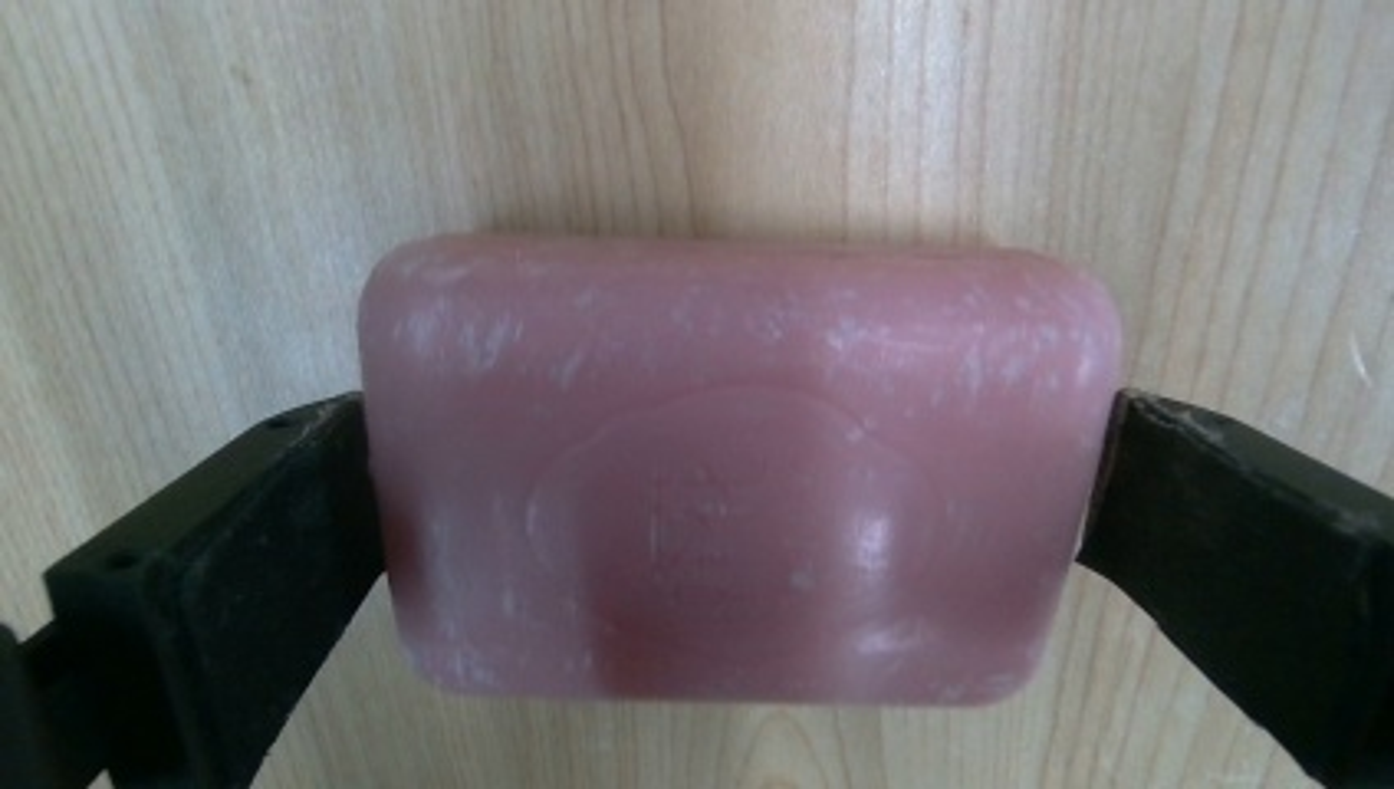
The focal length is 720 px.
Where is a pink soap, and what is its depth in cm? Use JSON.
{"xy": [738, 448], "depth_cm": 6.7}
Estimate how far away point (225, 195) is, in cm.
9.1
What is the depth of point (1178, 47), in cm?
8.4
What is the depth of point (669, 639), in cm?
7.4
